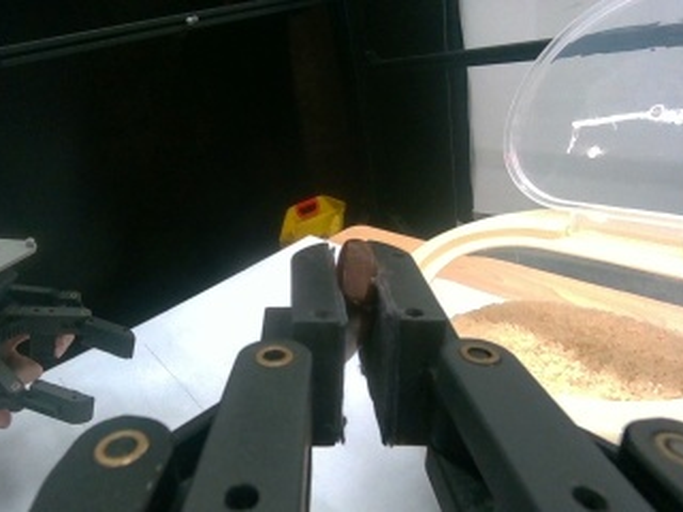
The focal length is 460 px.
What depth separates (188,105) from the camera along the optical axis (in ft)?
4.089

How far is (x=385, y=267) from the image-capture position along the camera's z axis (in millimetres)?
98

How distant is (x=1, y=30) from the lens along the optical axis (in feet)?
2.944

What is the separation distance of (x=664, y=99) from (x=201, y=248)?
127.7 centimetres

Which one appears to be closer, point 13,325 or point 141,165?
point 13,325

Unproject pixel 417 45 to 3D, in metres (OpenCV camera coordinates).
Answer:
(0.226, -0.636, 1.418)

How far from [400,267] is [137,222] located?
127.4 cm

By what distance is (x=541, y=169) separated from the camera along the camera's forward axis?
1.007ft

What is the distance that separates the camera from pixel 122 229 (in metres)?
1.208

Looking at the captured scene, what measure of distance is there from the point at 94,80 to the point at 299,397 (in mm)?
1235

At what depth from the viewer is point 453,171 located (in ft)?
5.096

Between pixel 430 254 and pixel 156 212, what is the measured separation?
1133 millimetres

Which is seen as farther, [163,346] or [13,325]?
[163,346]

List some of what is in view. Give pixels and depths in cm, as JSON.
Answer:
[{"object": "spoon handle", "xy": [357, 269], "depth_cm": 9.8}]

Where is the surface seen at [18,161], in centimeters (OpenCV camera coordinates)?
(-73.9, -21.7, 99.8)

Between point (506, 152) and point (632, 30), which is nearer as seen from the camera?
point (632, 30)

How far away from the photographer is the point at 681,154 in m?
0.260

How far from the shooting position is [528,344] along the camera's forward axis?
0.302 m
